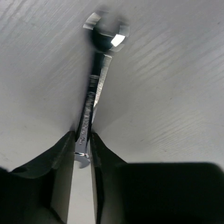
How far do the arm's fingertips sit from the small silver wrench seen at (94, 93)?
44mm.
